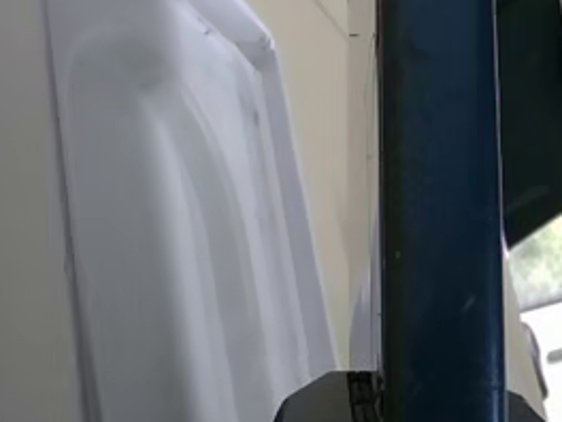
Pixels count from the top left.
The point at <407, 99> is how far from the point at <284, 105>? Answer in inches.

7.8 in

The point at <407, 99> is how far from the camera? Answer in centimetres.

It's roughly 6.8 cm from the lens.

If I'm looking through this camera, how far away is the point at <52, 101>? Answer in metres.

The point at <52, 101> sits about 0.131 m away.

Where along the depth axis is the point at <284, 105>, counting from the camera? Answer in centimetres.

The camera is 26.5 cm from the point at <284, 105>.

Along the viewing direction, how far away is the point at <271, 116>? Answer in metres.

Roughly 0.263 m from the viewpoint.

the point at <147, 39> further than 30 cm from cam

no

